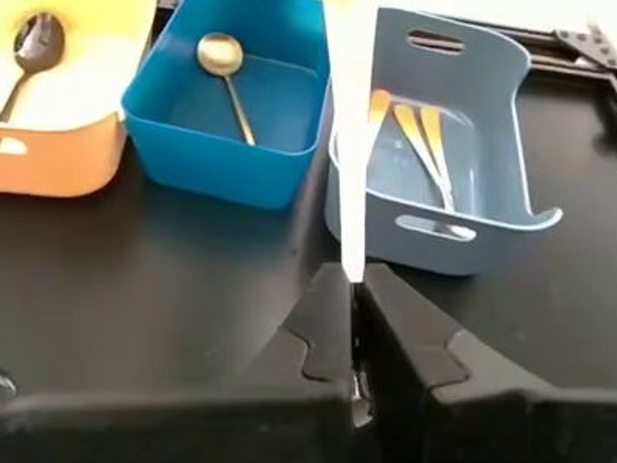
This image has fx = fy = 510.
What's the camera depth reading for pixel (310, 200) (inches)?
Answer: 15.0
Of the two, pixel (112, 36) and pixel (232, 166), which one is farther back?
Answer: pixel (112, 36)
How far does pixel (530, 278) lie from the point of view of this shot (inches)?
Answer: 14.6
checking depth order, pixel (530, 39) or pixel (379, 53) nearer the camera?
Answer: pixel (379, 53)
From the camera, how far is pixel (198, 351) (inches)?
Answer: 11.7
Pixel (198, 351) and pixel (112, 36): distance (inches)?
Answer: 11.7
